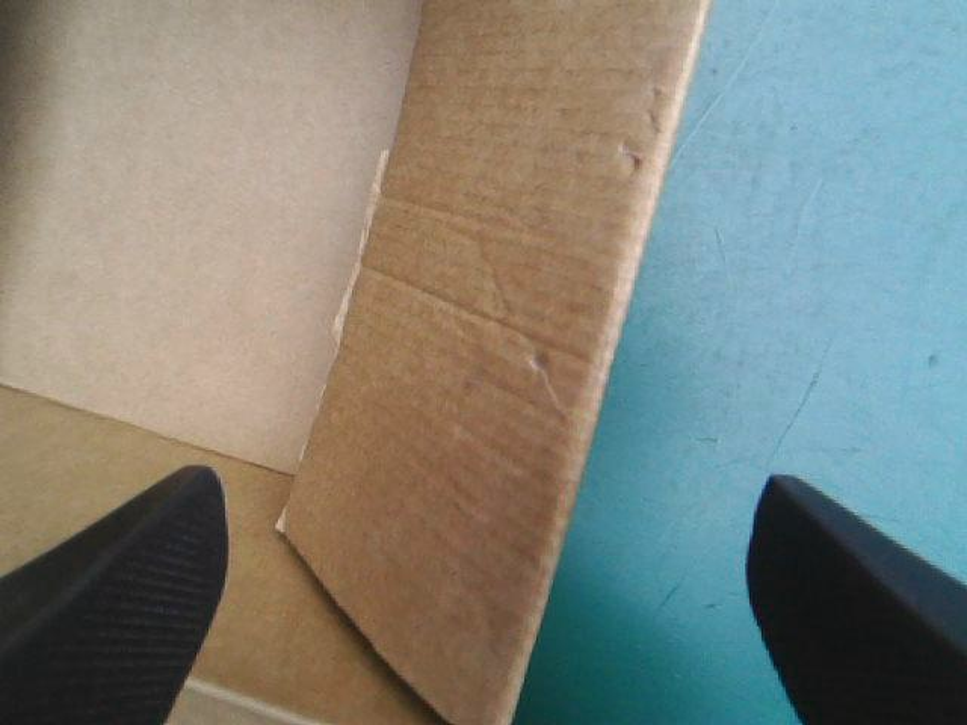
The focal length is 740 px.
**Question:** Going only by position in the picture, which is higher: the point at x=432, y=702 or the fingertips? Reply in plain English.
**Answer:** The fingertips are higher in the picture.

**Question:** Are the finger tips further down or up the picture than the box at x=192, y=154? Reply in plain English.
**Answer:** In the picture, the finger tips appear further down.

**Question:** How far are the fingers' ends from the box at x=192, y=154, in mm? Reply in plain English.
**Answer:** The straight-line distance between the gripper tips and the box at x=192, y=154 is 192 millimetres.

